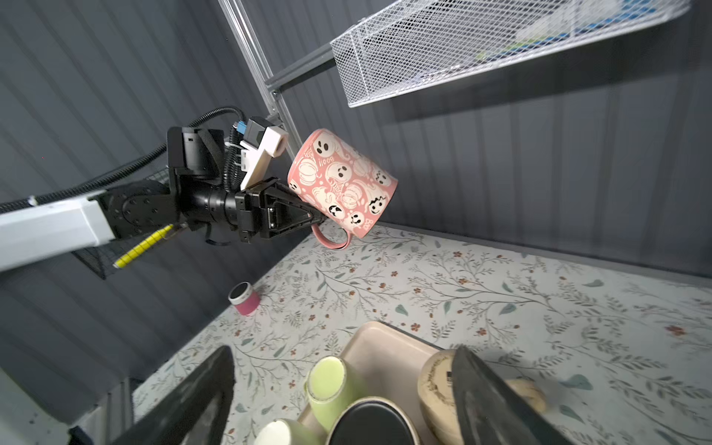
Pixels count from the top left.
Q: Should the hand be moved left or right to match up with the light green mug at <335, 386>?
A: left
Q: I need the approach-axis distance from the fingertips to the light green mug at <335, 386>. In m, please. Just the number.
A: 0.132
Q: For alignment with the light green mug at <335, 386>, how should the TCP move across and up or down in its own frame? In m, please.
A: left: 0.015; down: 0.233
